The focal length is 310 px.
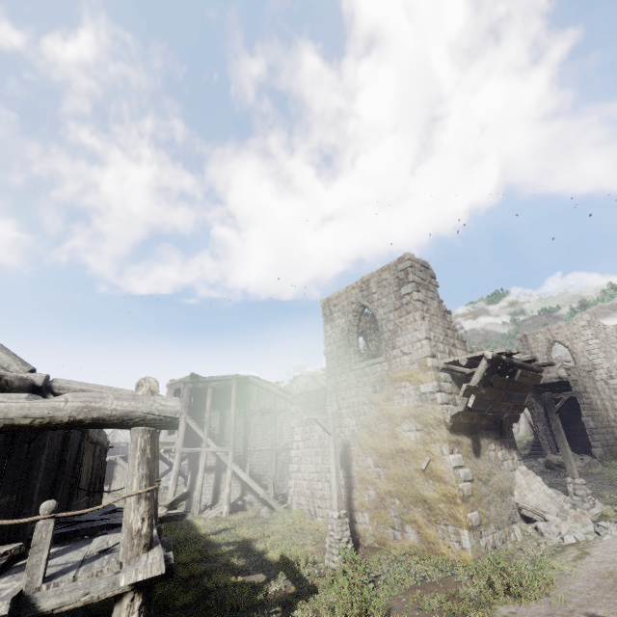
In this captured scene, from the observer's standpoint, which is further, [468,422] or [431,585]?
[468,422]

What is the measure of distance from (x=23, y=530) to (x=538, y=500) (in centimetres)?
1601

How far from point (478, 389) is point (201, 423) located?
77.0 feet

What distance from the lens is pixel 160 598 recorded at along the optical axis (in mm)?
9234

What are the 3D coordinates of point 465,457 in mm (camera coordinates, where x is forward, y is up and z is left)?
(11039, -5330, -5606)

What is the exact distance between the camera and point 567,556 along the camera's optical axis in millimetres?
9039

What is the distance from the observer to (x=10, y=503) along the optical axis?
5.53 meters

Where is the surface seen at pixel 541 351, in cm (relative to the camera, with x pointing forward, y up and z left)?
(2941, -409, -2219)

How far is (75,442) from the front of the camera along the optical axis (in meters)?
9.50

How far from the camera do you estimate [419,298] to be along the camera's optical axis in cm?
1300

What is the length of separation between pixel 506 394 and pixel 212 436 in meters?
21.3

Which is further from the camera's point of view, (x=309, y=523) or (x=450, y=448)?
(x=309, y=523)

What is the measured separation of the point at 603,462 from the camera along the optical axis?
20547 mm

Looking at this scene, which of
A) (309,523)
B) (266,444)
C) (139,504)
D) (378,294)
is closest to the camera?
(139,504)

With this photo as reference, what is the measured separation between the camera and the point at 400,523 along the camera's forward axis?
1131cm

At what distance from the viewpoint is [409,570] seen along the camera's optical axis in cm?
958

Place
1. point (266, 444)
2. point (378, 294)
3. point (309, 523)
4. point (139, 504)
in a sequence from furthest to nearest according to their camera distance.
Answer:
1. point (266, 444)
2. point (309, 523)
3. point (378, 294)
4. point (139, 504)

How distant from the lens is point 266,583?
10.4m

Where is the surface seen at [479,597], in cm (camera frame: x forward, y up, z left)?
(775, -725, -430)

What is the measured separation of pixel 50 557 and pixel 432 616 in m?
8.06

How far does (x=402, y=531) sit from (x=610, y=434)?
895 inches

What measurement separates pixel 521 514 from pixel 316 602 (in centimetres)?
875
